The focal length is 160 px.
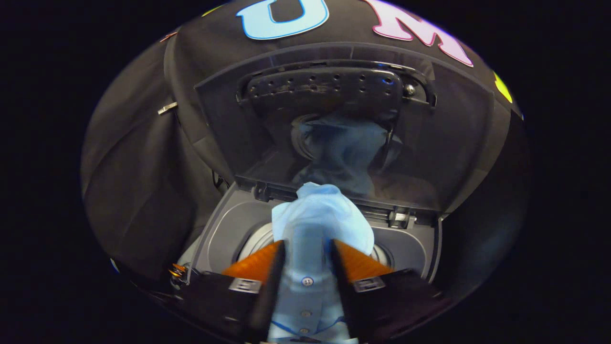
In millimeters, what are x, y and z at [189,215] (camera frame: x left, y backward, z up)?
(926, -905, -327)

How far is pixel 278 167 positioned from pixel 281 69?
0.160m

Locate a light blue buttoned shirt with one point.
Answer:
(320, 225)

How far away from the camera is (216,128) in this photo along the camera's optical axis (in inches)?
7.80

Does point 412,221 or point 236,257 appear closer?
point 412,221

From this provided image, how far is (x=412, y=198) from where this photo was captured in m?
0.196

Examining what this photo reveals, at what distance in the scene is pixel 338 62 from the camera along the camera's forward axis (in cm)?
9.5

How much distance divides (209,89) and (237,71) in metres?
0.059

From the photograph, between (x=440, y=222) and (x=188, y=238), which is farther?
(x=188, y=238)

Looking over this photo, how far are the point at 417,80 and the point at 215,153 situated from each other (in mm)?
909

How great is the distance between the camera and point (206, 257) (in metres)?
0.202

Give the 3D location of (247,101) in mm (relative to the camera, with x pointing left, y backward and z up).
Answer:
(73, -149, 103)

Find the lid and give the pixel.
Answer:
(454, 143)

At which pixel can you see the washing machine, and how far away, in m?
(225, 234), 0.252 m

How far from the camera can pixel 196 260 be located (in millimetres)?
191

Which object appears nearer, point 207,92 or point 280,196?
point 207,92

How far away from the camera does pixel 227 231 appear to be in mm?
258

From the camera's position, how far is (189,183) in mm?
780

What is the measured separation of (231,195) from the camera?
28.3cm

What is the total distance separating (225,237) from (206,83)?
301mm
